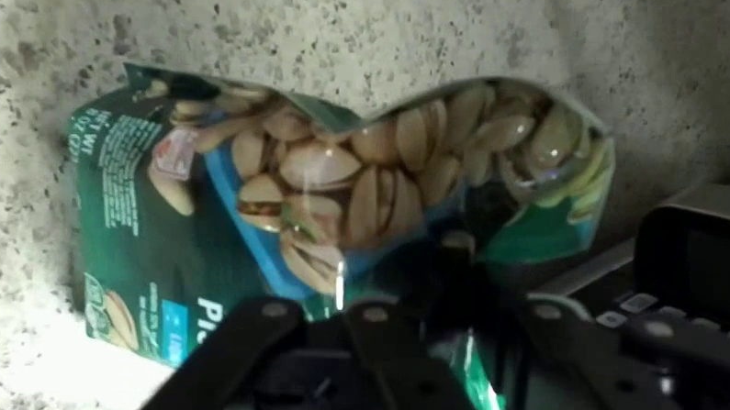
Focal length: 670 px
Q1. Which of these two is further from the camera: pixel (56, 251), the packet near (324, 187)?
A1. pixel (56, 251)

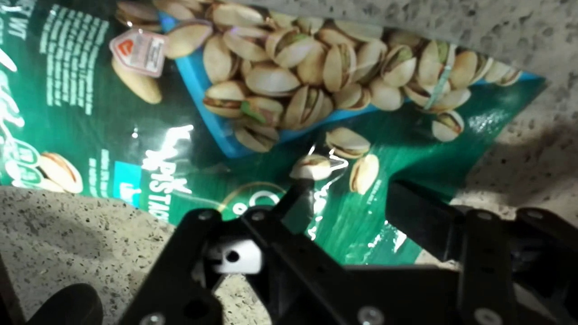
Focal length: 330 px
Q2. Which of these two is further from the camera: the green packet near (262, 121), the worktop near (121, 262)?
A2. the worktop

